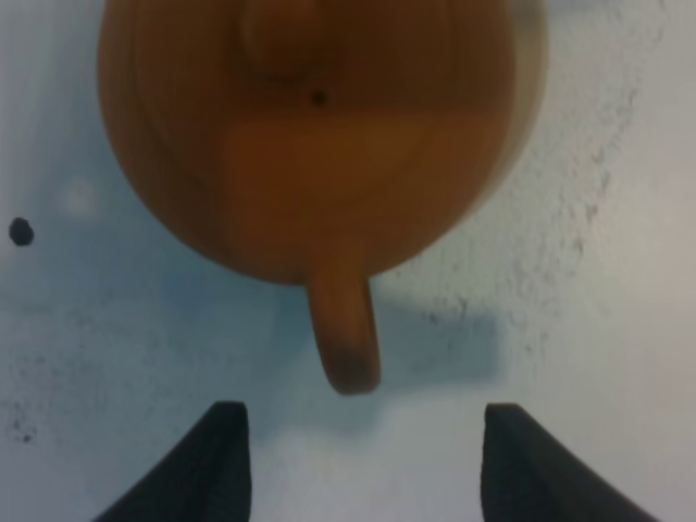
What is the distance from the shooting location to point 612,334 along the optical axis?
170mm

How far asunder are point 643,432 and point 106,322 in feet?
0.481

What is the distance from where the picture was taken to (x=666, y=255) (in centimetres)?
16.6

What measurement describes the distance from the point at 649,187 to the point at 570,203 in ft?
0.062

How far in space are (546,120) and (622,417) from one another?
3.07 inches

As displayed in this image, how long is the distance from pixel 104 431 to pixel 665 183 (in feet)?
0.539

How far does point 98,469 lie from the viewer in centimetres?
19.3

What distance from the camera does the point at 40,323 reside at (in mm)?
190

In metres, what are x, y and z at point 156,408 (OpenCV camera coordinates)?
(-0.054, 0.043, 0.189)

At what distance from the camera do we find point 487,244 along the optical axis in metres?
0.171

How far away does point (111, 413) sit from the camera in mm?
191

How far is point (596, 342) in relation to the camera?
17.1cm

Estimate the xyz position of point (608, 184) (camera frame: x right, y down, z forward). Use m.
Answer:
(0.065, -0.018, 0.164)

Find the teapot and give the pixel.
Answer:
(314, 143)

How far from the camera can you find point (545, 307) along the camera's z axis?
6.76 inches
